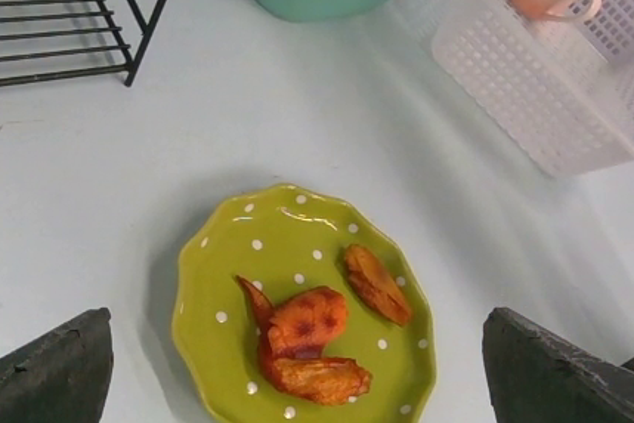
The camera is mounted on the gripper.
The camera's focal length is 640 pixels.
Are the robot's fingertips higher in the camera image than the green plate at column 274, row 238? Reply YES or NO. NO.
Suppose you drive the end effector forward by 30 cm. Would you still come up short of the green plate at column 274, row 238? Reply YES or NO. NO.
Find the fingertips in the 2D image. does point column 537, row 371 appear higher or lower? Lower.
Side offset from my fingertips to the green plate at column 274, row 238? 1.8 cm to the left.
